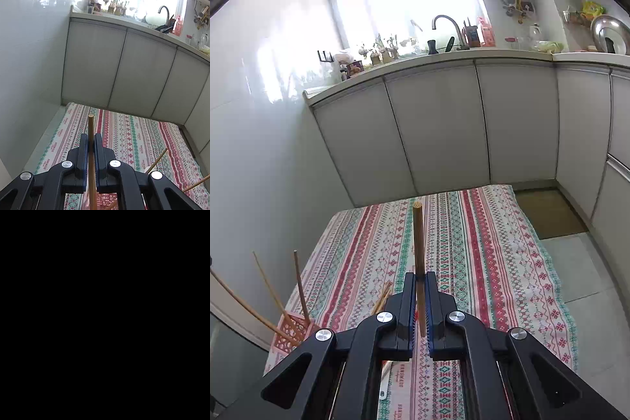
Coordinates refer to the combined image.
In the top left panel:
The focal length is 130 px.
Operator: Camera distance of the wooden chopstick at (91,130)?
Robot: 11.7 centimeters from the camera.
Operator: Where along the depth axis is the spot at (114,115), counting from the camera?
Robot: It's 64.4 centimeters away.
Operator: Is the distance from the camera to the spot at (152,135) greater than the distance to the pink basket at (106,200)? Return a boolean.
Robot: true
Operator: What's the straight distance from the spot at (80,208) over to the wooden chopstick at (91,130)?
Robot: Roughly 27.5 centimeters in a straight line.
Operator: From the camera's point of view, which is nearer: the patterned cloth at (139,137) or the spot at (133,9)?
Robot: The patterned cloth at (139,137).
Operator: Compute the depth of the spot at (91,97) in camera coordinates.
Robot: The depth is 109.7 centimeters.
